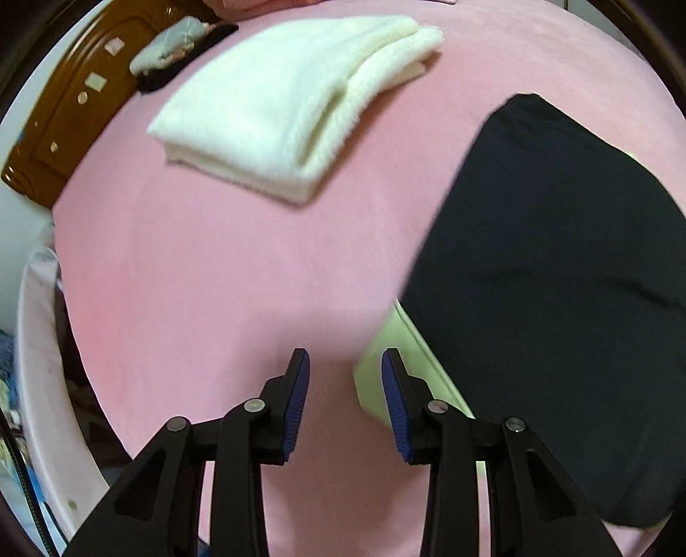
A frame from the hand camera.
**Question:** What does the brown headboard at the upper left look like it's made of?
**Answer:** It looks like it's made of polished wood.

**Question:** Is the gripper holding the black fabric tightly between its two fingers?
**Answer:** No, the fingers are open and apart.

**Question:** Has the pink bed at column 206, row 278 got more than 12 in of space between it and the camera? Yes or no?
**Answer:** No.

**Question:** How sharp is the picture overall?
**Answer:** Fairly soft, with little fine detail.

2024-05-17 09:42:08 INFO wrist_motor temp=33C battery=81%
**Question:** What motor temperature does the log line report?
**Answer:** The log line reports a wrist motor temperature of 33 °C.

